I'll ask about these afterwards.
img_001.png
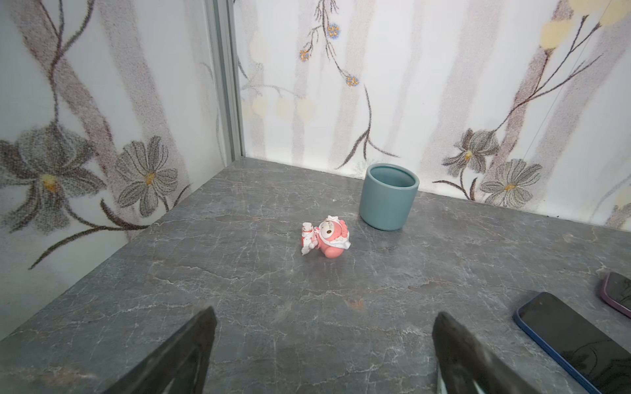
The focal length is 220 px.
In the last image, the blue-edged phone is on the right.
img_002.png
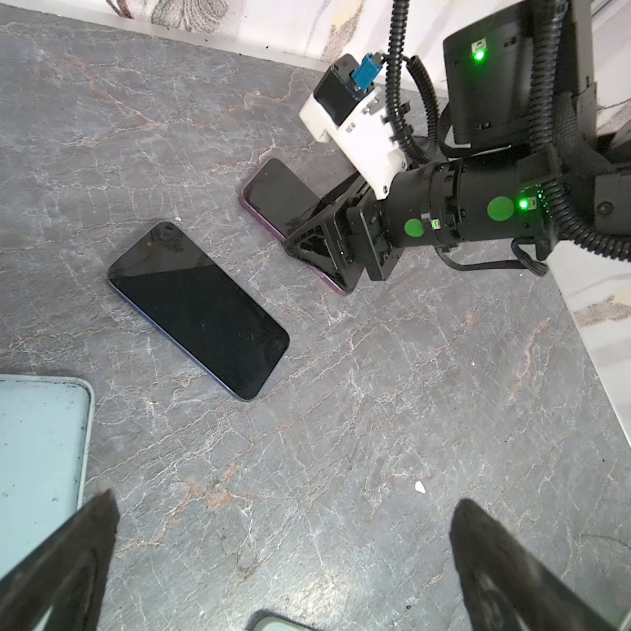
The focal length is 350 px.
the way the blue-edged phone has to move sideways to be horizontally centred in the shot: right.
